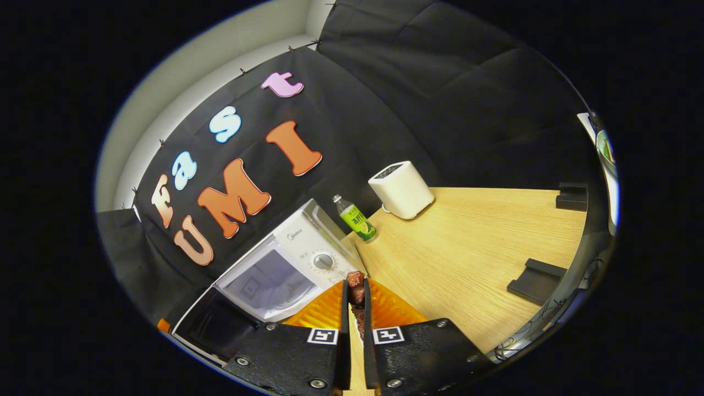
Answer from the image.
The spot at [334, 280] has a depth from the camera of 34.7 centimeters.
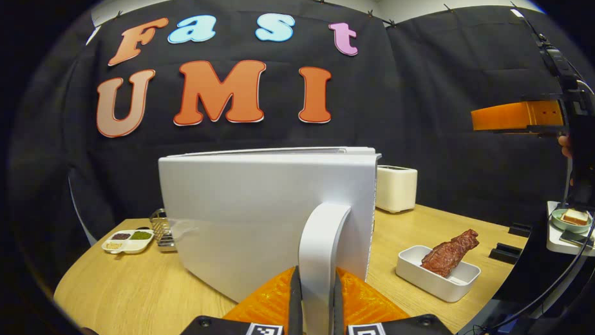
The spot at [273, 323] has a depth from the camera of 7.0 centimeters.
